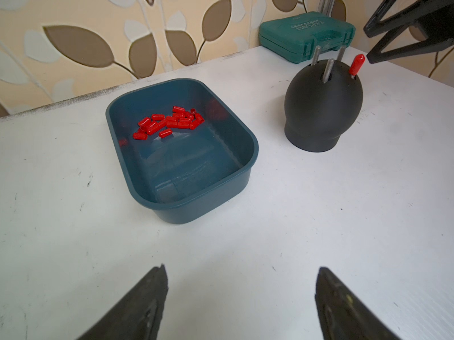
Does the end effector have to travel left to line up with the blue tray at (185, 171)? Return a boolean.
True
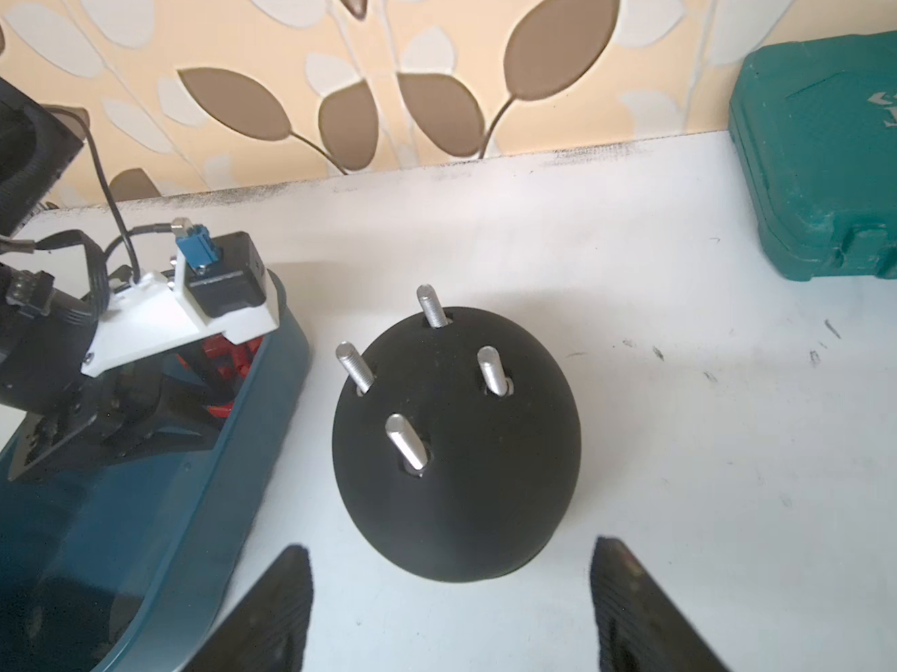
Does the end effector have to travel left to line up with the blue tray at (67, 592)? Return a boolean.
True
